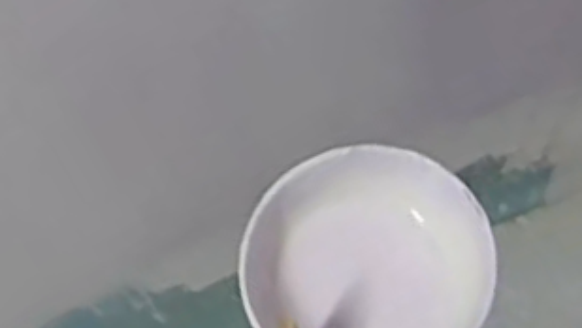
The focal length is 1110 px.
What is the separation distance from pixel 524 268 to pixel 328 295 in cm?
114.7

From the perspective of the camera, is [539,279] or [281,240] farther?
[539,279]

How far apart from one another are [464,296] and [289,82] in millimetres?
263

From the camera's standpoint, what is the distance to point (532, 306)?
171.9cm

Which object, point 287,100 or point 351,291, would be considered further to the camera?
point 287,100

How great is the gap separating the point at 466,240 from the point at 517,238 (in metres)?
1.153

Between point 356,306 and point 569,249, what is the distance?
121.0 centimetres

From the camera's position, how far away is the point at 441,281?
25.15 inches

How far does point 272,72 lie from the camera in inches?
31.95

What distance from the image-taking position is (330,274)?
651 millimetres

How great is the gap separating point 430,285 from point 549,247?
1.188 meters

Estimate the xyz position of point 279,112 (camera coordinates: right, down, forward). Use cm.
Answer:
(-0.9, -3.9, 84.6)

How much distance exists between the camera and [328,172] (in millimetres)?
659

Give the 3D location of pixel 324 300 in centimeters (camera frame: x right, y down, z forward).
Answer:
(2.0, 8.0, 64.7)

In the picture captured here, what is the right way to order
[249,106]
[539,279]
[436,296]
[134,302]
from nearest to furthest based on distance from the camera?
[436,296]
[249,106]
[134,302]
[539,279]

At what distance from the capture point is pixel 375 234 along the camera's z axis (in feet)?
2.136

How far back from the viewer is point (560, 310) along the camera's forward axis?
5.718ft

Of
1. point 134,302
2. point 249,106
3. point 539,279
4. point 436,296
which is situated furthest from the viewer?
point 539,279

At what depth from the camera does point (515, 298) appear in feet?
5.588

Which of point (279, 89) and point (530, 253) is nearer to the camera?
point (279, 89)

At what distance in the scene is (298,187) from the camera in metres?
0.660

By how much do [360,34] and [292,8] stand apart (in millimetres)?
78

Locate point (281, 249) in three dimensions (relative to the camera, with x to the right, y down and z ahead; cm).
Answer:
(-0.6, 5.1, 65.8)
